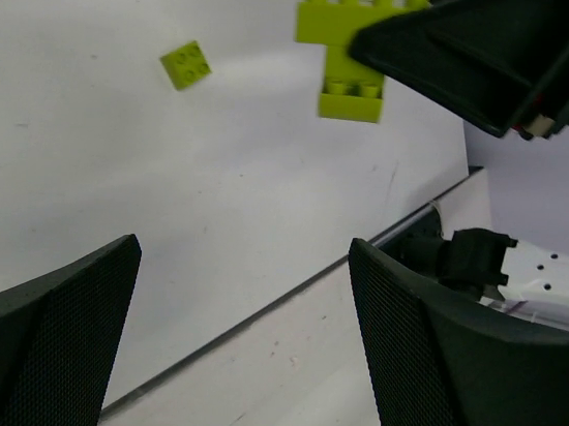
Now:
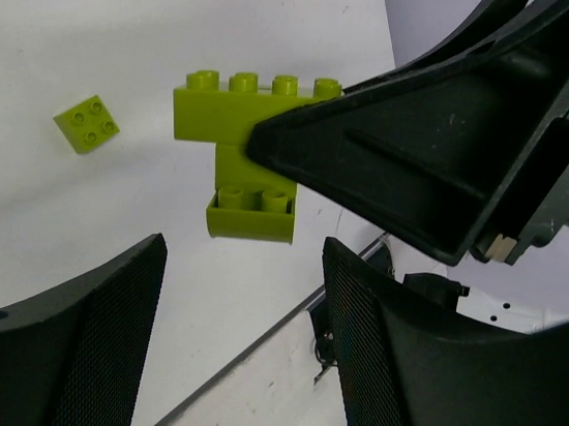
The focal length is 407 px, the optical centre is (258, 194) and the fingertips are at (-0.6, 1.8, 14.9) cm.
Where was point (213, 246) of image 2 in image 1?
[280, 185]
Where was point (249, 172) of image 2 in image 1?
[350, 67]
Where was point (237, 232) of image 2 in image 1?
[338, 113]
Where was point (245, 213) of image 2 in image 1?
[346, 98]
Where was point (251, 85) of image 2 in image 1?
out of view
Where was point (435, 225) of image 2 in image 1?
[489, 107]
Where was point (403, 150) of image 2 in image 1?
[472, 49]
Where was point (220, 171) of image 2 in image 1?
[328, 66]
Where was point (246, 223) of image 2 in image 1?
[347, 105]
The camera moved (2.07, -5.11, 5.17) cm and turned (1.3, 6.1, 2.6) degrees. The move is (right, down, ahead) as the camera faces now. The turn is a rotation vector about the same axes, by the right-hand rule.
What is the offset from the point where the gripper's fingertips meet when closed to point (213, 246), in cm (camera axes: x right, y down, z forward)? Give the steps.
Same point in image 1: (280, 185)
Lens distortion: small
Corrected for the turn = (280, 185) rotated by (-1.3, -6.1, -2.6) degrees = (236, 194)
Parallax in y = 194 − 246 = -52 px
Pixels from centre = 194 − 194 = 0 px
Depth = (focal length × move down − pixels from centre × move ahead) ÷ parallax = (407 × (-5.11) − 0 × 5.17) ÷ (-52) = (-2079.77 − 0) ÷ (-52) = -2079.77 ÷ (-52) = 40.0 cm
Right of the camera = (x − centre x) × depth ÷ focal length = (213 − 258) × 40.0 ÷ 407 = -4.4 cm
Down from the camera = (y − centre y) × depth ÷ focal length = (246 − 194) × 40.0 ÷ 407 = 5.1 cm
Offset = (right, down, depth) − fingertips = (-4.4, 5.1, 40.0) − (-0.6, 1.8, 14.9) = (-3.8, 3.3, 25.1) cm
Between the fingers? no
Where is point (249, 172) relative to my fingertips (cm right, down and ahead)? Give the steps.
Same point in image 1: (350, 67)
Lens distortion: small
Corrected for the turn = (350, 67) rotated by (-1.3, -6.1, -2.6) degrees = (299, 76)
Parallax in y = 76 − 172 = -96 px
Pixels from centre = 76 − 194 = -118 px
Depth = (focal length × move down − pixels from centre × move ahead) ÷ parallax = (407 × (-5.11) − (-118) × 5.17) ÷ (-96) = (-2079.77 − (-610.06)) ÷ (-96) = -1469.71 ÷ (-96) = 15.3 cm
Right of the camera = (x − centre x) × depth ÷ focal length = (249 − 258) × 15.3 ÷ 407 = -0.3 cm
Down from the camera = (y − centre y) × depth ÷ focal length = (172 − 194) × 15.3 ÷ 407 = -0.8 cm
Offset = (right, down, depth) − fingertips = (-0.3, -0.8, 15.3) − (-0.6, 1.8, 14.9) = (0.3, -2.6, 0.4) cm
Between the fingers? no
